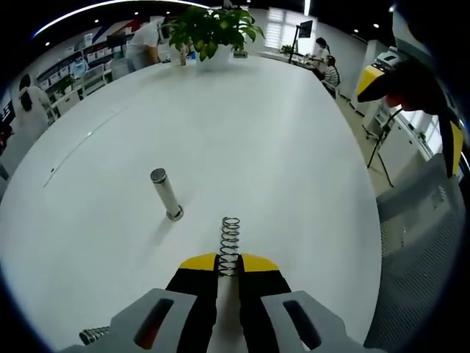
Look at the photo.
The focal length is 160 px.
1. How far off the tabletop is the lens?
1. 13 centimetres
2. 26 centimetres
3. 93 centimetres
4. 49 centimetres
1
